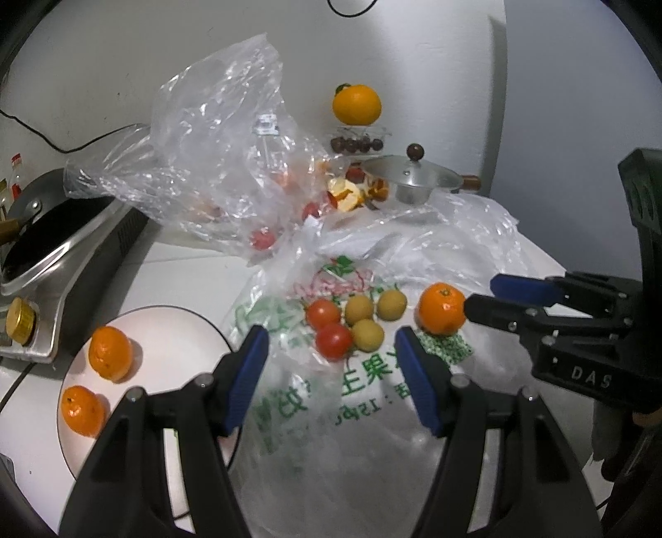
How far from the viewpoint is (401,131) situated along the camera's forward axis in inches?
23.51

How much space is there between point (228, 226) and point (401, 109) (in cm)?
55.3

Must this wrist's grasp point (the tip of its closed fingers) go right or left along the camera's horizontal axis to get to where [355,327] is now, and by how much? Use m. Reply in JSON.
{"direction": "right", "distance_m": 0.020}

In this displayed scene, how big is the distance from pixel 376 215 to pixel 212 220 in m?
0.198

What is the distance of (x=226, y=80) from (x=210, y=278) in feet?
0.748

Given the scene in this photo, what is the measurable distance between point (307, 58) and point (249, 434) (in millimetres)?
641

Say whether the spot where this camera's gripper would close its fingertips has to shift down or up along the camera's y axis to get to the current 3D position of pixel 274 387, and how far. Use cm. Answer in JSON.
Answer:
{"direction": "down", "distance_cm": 5.1}

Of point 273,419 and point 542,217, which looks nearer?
point 273,419

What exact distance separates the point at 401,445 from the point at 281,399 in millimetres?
87

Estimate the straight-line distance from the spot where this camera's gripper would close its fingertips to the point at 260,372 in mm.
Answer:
43

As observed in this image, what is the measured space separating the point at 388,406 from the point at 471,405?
109 millimetres

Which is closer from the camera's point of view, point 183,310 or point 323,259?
point 183,310

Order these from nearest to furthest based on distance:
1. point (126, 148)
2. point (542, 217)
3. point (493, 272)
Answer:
point (493, 272), point (126, 148), point (542, 217)

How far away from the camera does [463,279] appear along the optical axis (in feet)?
0.782

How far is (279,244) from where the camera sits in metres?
0.287

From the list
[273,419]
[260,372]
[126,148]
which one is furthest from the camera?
[126,148]

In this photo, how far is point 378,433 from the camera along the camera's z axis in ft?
0.453

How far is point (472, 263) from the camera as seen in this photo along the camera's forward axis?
0.233 m

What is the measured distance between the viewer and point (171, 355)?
0.170m

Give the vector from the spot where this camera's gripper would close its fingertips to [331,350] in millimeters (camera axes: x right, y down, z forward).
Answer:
(2, 25, 44)

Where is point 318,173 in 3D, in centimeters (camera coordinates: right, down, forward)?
(-1.4, -12.5, 32.0)

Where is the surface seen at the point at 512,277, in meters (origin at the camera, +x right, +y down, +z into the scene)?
(0.132, 0.008, 0.148)

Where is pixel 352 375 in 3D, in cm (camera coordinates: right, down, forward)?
(1.7, 8.0, 17.6)

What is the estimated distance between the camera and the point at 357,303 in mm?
207

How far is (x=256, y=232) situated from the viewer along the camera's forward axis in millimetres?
285

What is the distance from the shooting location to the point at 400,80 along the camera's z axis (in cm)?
50.6

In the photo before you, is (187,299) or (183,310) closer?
(183,310)
